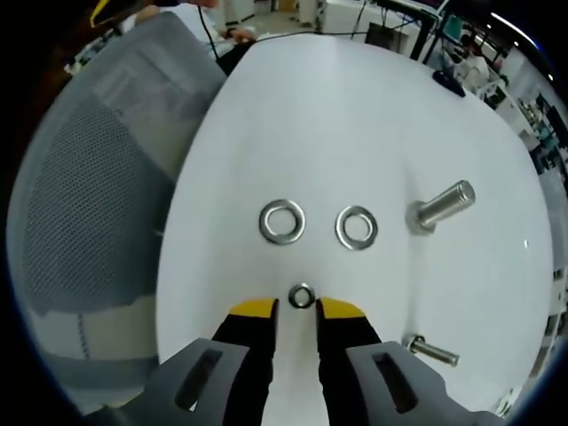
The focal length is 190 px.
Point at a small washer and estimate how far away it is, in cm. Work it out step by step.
Position in the image: (302, 295)
Edge pixels: (291, 306), (310, 287)
Apparent span = sqrt((310 - 291)**2 + (306 - 287)**2) = 27 px
Physical span ~ 1.9 cm
Depth = focal length * physical span / apparent span = 190 * 1.9 / 27 = 13.4 cm
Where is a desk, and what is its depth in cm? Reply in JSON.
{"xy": [293, 115], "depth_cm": 17.9}
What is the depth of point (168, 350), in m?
0.108
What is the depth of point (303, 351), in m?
0.113
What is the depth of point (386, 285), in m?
0.127
